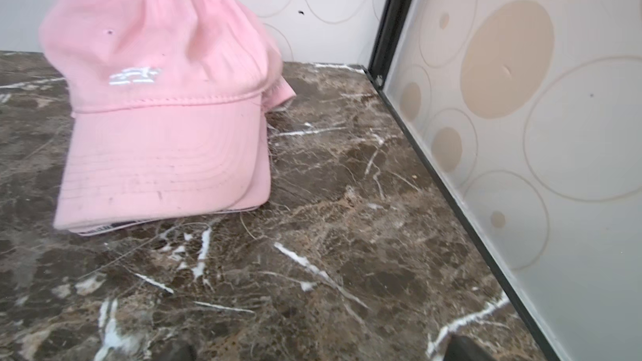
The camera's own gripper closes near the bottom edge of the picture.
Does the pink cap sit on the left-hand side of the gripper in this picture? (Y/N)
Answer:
Y
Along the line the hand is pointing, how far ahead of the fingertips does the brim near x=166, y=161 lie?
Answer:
Approximately 4 in
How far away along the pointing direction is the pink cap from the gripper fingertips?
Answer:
Approximately 6 in
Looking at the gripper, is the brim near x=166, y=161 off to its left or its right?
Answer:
Left
